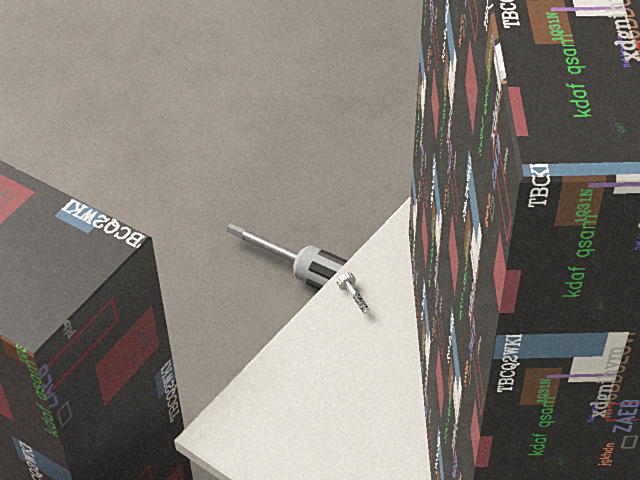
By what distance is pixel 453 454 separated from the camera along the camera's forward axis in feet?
1.140

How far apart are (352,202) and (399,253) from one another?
0.190m

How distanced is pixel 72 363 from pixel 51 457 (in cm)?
5.1

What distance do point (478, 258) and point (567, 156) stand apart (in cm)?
6.0

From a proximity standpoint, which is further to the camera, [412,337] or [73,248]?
[412,337]

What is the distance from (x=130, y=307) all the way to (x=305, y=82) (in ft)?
1.065

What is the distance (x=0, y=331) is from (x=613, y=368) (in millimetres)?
218

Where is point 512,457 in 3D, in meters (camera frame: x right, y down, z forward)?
(0.046, 0.052, 0.297)

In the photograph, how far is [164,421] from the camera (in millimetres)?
507

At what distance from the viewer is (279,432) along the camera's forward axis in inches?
17.05

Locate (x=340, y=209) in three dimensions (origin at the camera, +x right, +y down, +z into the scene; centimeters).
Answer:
(1.1, -1.6, 67.1)

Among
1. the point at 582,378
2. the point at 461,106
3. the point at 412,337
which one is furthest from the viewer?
the point at 412,337

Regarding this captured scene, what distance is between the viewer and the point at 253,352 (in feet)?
1.997

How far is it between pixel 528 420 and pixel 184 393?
1.081 ft

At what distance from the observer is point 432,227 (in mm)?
393

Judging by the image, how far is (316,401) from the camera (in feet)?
1.448

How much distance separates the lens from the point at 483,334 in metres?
0.280

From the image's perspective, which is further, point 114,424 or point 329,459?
point 114,424

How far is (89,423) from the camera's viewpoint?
17.81 inches

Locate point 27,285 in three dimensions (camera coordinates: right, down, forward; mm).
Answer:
(-99, 15, 420)

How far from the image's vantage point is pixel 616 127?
23.4 centimetres

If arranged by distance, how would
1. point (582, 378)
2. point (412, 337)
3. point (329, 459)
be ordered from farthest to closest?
point (412, 337) → point (329, 459) → point (582, 378)
